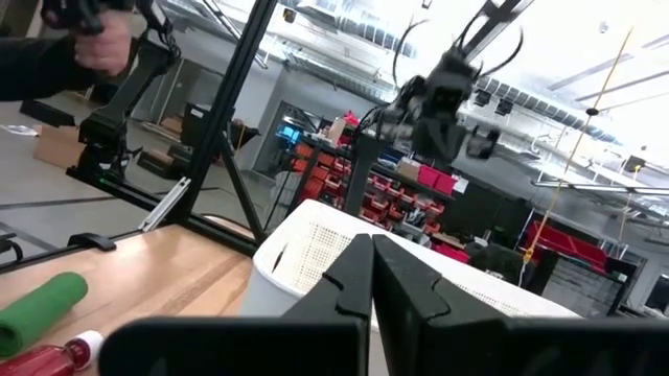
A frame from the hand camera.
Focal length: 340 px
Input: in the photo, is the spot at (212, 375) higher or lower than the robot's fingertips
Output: Lower
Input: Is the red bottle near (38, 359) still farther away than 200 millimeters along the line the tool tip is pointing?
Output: No
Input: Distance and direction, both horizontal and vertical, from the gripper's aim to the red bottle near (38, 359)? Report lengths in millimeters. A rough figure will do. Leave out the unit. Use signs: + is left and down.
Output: 261, 176
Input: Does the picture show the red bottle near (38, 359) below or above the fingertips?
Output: Below
